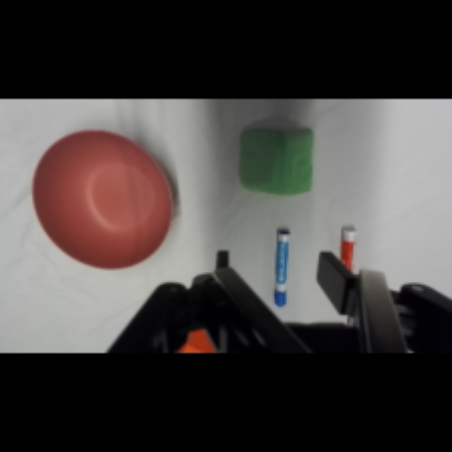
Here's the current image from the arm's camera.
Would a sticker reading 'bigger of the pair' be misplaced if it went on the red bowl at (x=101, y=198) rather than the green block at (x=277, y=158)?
no
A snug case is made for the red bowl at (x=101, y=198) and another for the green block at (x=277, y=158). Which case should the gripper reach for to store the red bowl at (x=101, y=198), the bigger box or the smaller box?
the bigger box
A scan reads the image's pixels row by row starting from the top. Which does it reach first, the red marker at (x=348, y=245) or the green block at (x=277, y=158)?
the green block
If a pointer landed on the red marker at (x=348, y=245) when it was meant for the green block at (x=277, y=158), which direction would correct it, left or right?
left
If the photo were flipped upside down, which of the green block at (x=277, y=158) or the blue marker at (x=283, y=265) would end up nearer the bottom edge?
the green block
